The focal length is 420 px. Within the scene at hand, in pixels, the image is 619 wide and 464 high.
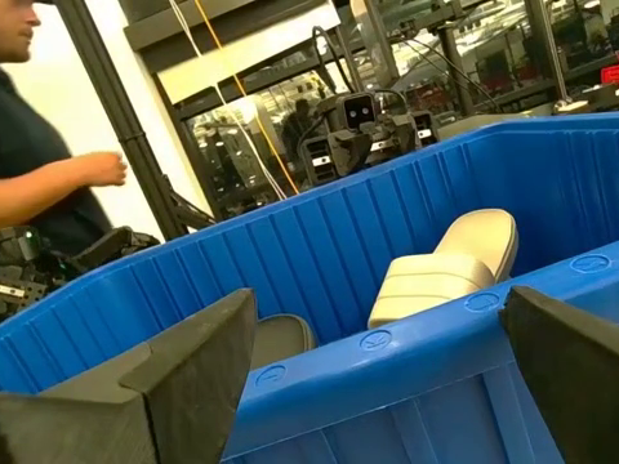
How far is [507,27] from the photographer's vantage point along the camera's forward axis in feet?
11.481

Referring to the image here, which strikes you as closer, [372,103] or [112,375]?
[112,375]

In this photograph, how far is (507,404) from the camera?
126mm

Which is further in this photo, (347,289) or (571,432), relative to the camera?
(347,289)

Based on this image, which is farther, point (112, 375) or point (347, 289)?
point (347, 289)

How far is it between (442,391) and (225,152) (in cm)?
404.6

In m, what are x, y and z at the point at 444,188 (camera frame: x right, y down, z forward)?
(0.175, -0.056, 0.528)

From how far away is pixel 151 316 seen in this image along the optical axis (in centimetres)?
54.6

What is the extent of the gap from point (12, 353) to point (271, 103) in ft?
12.187

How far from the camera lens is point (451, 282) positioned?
0.342m

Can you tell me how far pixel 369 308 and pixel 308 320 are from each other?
8.2cm

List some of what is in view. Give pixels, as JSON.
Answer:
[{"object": "dark shirt", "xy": [4, 142]}]

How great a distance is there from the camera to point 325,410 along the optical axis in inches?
4.94

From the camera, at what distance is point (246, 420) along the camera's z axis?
12.7 centimetres

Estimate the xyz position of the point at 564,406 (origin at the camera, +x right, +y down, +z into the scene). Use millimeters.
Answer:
(51, 35, 79)

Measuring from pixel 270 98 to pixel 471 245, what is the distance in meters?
3.726

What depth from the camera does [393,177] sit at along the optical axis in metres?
0.525

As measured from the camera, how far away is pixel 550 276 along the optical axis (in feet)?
0.405
